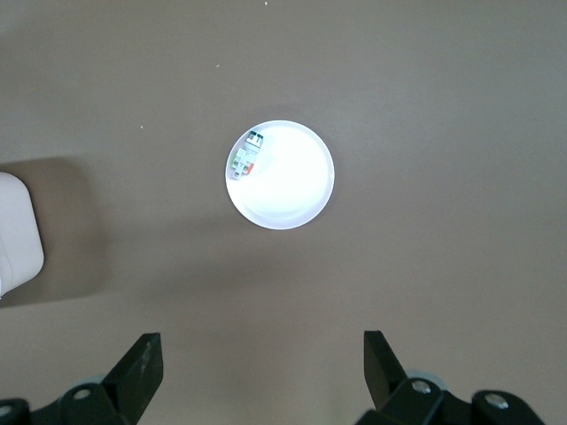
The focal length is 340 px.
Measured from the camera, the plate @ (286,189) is 59.9cm away.
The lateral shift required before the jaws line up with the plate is 1.7cm to the right.
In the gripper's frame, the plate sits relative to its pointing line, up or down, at 5.1cm up.
